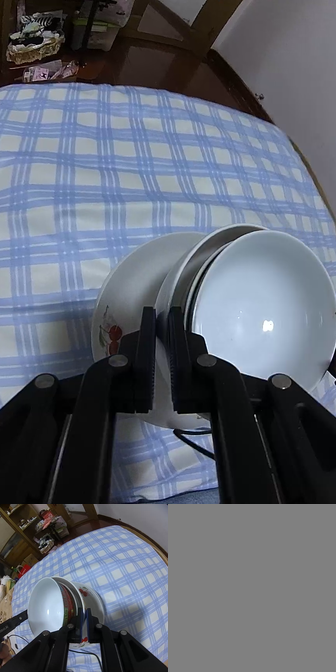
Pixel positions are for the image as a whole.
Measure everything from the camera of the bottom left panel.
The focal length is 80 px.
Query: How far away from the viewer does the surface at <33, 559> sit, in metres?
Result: 1.018m.
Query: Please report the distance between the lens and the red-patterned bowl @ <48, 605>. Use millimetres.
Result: 155mm.
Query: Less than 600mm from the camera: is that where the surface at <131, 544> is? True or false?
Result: True.
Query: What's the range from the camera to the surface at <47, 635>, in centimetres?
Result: 5.9cm.
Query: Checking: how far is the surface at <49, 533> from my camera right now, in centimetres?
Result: 112.8cm.
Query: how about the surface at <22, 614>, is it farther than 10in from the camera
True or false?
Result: False.
